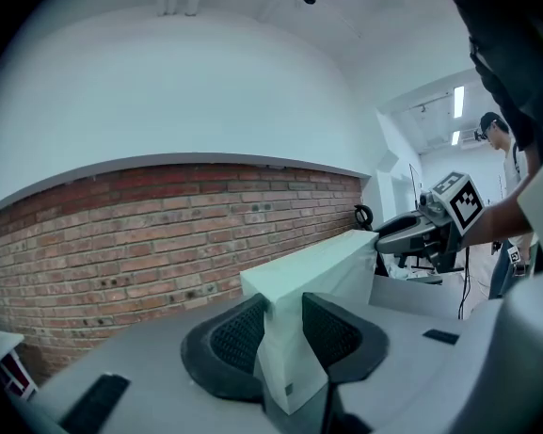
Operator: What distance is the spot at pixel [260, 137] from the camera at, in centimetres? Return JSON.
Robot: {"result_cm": 63.6}
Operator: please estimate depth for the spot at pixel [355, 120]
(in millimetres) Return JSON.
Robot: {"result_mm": 1128}
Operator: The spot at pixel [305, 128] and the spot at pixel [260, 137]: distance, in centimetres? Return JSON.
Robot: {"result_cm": 34.0}
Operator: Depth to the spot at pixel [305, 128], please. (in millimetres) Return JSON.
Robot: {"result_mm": 782}
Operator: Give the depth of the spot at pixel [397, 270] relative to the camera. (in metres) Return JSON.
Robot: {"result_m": 0.854}
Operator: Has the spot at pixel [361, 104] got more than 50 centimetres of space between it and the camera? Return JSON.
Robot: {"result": true}
